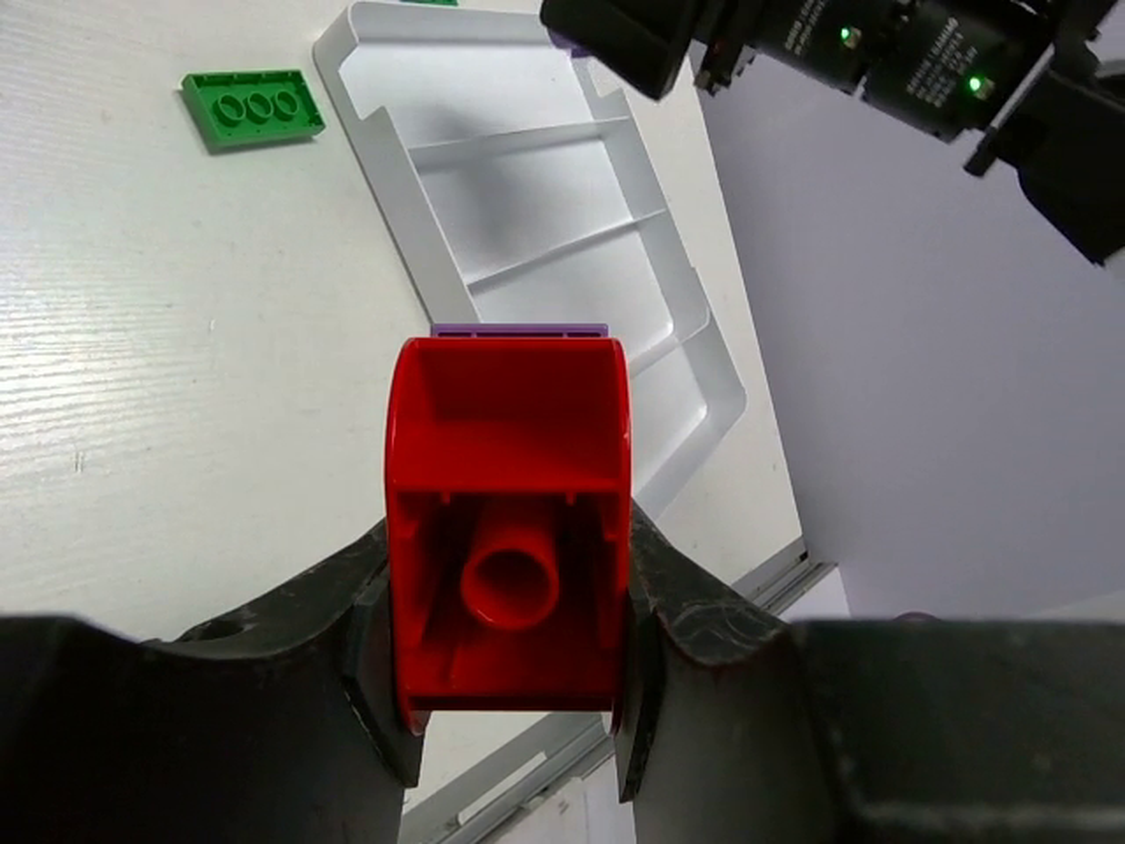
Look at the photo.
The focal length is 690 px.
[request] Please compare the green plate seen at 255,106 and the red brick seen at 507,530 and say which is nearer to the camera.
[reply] red brick
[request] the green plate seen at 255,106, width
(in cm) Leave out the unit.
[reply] 3.9
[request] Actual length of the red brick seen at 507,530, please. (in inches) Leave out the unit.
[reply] 2.2
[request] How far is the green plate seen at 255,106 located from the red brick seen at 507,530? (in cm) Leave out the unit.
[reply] 34.0
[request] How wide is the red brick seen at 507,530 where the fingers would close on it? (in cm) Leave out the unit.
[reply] 3.3
